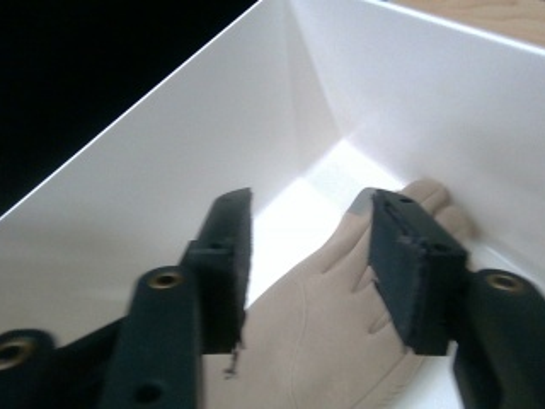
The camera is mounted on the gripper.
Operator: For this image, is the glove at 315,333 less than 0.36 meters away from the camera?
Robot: Yes.
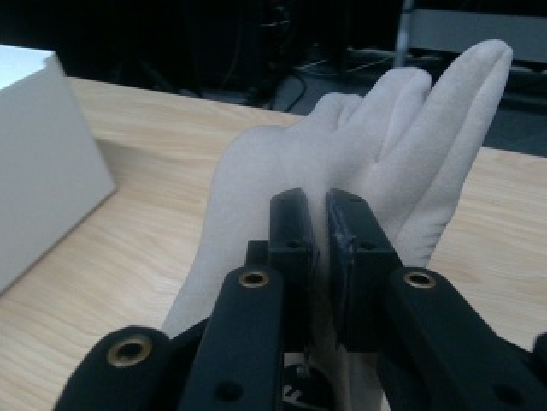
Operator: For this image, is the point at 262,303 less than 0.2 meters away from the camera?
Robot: Yes.
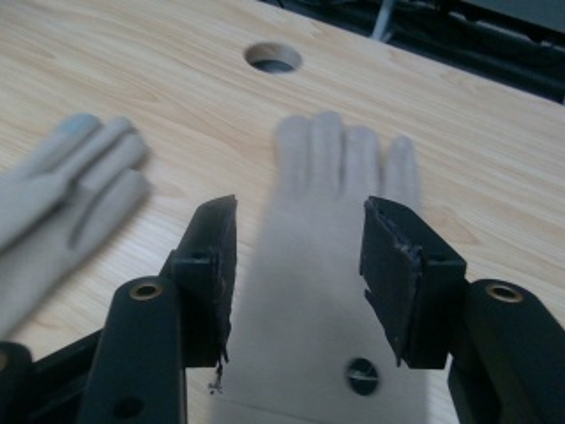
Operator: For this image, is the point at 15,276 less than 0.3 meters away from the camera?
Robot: Yes.
